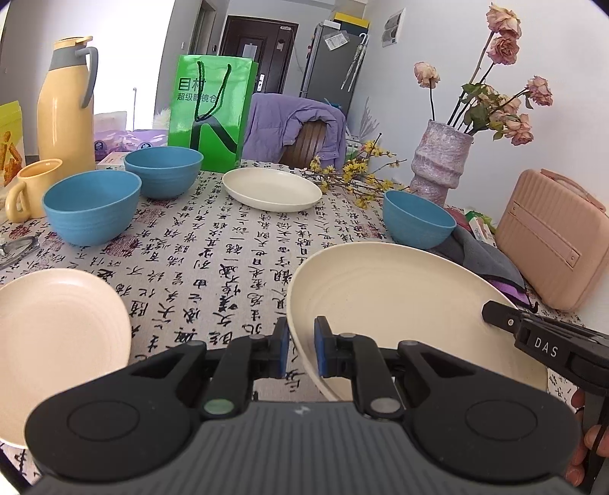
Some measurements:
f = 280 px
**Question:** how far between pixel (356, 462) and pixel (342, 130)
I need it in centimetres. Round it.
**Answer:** 136

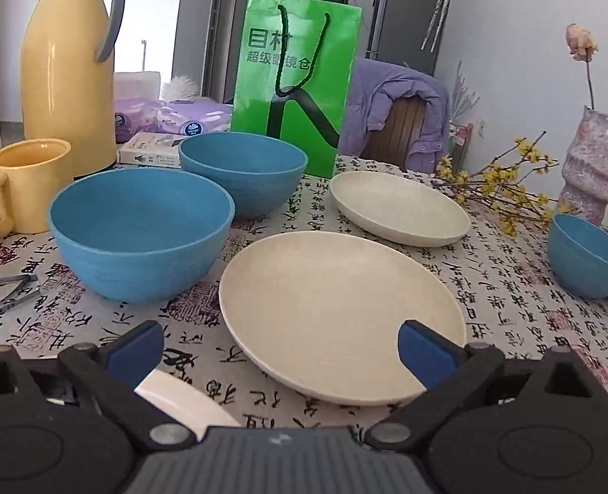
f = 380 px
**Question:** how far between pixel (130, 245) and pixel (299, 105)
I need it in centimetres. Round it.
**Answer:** 34

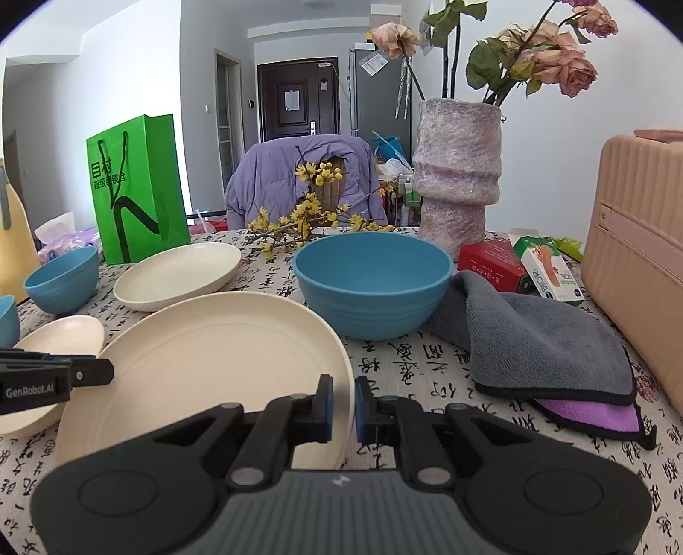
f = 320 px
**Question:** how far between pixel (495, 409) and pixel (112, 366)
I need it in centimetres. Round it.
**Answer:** 28

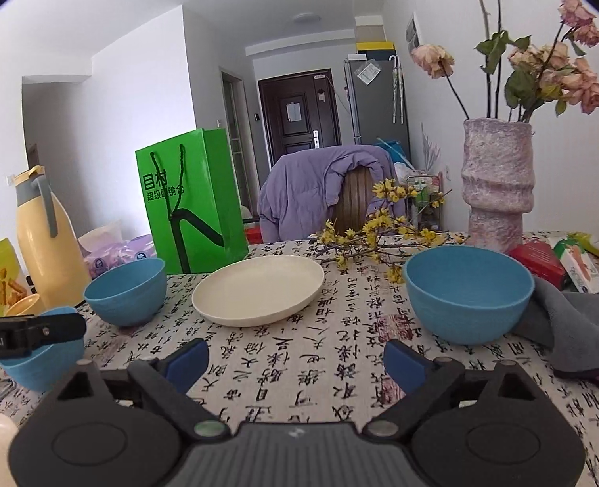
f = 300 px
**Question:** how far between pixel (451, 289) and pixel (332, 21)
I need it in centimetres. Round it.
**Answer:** 425

